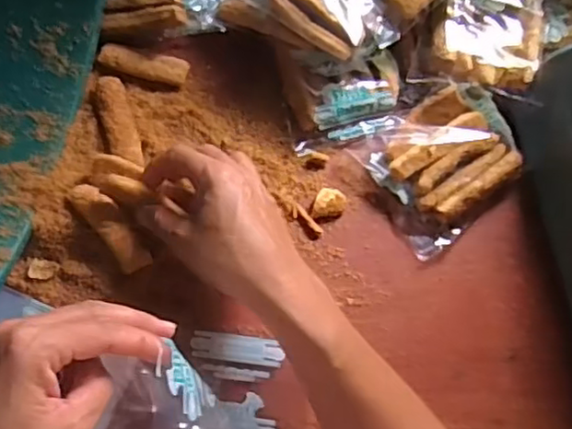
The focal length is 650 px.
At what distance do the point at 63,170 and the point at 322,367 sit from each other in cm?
22.2

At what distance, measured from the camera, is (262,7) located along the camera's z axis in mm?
465

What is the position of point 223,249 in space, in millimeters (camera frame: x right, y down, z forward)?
(-35, 20, 359)

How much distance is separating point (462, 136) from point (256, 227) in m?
0.188

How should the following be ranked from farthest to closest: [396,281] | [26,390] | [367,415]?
[396,281] → [367,415] → [26,390]

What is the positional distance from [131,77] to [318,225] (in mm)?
178

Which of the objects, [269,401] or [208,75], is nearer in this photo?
[269,401]

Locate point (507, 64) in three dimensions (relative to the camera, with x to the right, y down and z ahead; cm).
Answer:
(15.7, -10.8, 50.4)

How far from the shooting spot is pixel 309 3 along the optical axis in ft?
1.490

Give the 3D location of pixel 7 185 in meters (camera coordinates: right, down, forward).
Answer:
(-0.190, -0.020, 0.419)

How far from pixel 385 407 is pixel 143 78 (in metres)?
0.288

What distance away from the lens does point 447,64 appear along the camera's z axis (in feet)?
1.613

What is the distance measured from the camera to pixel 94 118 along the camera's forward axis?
457 millimetres

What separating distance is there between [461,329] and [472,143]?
0.130 m

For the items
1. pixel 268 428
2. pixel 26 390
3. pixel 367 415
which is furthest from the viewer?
pixel 268 428

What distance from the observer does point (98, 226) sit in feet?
1.375

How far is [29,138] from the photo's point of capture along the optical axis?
17.13 inches

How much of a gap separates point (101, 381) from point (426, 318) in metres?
0.240

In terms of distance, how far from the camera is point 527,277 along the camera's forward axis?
48.8 cm

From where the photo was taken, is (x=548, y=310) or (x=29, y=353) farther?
(x=548, y=310)

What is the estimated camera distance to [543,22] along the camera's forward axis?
52.1 cm

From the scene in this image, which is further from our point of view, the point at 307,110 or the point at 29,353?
the point at 307,110

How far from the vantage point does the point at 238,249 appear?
35.9 cm
